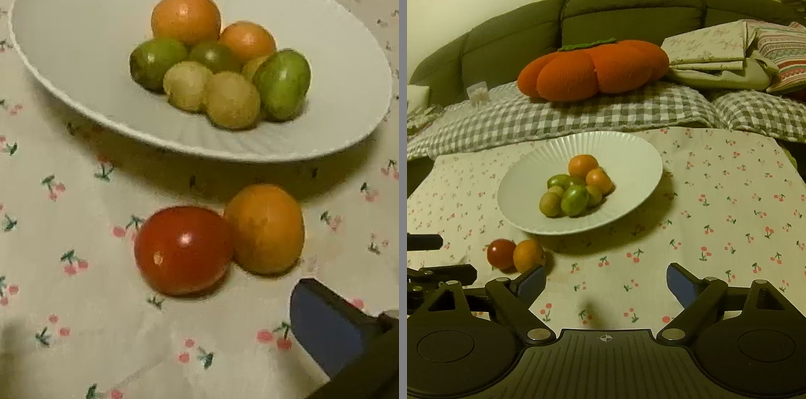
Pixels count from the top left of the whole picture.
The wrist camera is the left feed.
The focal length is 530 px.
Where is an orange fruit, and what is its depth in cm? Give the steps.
Pixel: (264, 228)
Endpoints: (256, 185), (277, 276)
Span in the image = √((277 − 256)² + (276 − 185)²) = 93 px
True span ≈ 3.8 cm
Distance = focal length × true span ÷ span in the image = 530 × 3.8 ÷ 93 = 21.7 cm
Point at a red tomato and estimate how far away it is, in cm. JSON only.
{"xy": [182, 250], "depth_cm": 19.0}
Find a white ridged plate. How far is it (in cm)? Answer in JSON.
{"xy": [85, 38], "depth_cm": 28.9}
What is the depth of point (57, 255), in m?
0.208
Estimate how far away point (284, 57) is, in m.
0.245
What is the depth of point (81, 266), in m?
0.207
